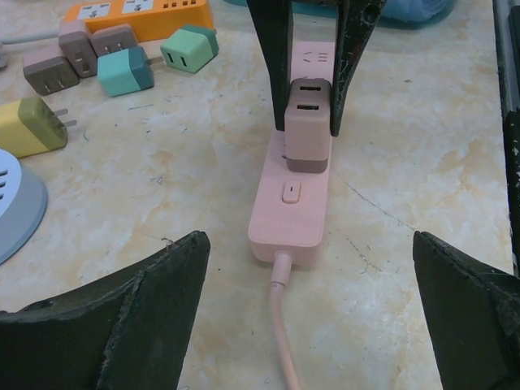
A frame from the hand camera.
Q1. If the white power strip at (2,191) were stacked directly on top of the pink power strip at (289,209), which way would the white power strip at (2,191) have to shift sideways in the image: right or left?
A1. right

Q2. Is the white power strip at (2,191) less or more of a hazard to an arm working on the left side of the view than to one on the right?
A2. more

